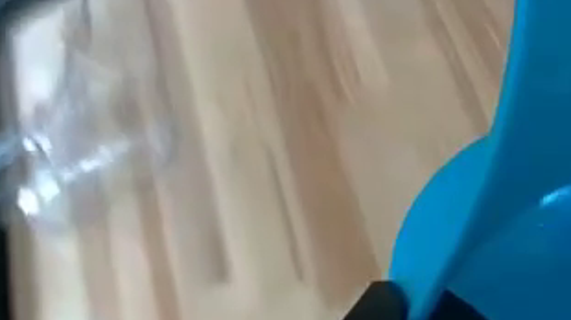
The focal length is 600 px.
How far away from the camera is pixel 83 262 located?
44.4cm

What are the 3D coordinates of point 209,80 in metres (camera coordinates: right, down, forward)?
(-0.054, -0.058, 0.450)

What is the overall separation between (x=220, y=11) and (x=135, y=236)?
0.180m

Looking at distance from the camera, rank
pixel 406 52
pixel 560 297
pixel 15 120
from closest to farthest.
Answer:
pixel 560 297, pixel 406 52, pixel 15 120

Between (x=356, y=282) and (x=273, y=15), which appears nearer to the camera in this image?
(x=356, y=282)

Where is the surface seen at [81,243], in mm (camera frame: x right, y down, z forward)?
(-147, 62, 453)

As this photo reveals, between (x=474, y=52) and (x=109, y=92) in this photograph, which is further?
(x=109, y=92)

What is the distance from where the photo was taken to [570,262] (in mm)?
119

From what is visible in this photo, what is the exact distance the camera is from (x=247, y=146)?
409mm

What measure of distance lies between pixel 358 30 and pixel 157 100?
16.4cm

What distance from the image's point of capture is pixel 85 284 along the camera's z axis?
1.430 ft

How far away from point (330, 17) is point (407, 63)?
74 millimetres

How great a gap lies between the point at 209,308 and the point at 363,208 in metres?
0.117

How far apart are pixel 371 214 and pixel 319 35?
0.138 meters

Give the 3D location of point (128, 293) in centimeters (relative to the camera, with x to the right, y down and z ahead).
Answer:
(-10.6, 9.1, 41.3)

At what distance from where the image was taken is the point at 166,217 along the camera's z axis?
422mm

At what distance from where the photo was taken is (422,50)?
0.369 metres

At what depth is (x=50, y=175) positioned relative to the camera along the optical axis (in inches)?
19.55

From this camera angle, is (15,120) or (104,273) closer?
(104,273)

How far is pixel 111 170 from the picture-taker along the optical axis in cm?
46.4

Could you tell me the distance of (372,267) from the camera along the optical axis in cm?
33.2

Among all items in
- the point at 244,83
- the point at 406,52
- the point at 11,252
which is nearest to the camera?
the point at 406,52

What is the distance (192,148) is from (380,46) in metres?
0.150
